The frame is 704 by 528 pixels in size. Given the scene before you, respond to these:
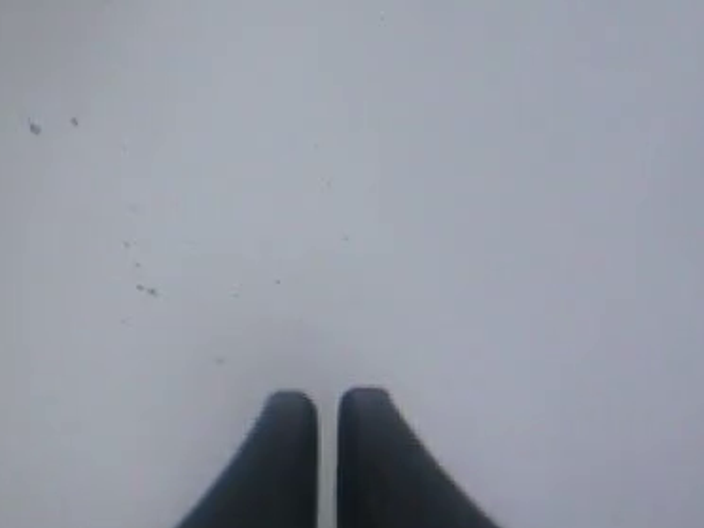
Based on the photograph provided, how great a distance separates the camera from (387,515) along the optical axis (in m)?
0.085

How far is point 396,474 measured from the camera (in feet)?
0.306

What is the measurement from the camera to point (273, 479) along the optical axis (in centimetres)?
9.1

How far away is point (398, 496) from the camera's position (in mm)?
88
